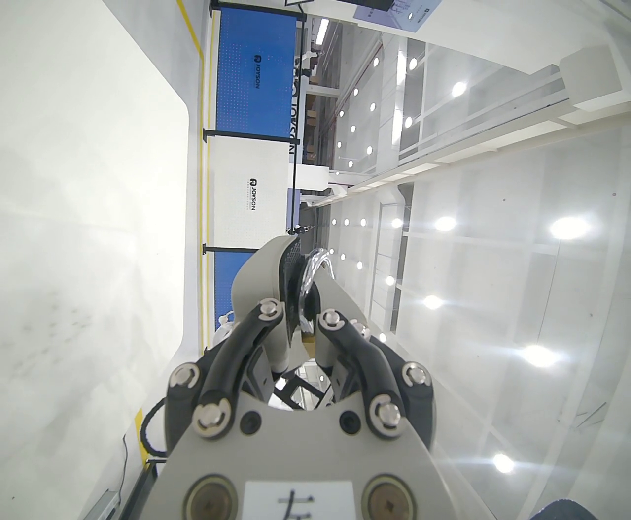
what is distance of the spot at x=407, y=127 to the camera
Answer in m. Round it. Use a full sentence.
The scene depth at the spot at x=407, y=127 is 7.5 m.

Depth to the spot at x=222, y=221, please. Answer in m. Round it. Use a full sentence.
The spot at x=222, y=221 sits 3.1 m from the camera.

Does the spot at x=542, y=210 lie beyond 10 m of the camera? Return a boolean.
False

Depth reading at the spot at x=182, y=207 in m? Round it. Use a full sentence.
The camera sees the spot at x=182, y=207 at a depth of 0.6 m.

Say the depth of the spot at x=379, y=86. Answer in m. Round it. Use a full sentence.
The spot at x=379, y=86 sits 8.3 m from the camera.

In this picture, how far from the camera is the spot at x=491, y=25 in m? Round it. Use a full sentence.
The spot at x=491, y=25 sits 2.4 m from the camera.

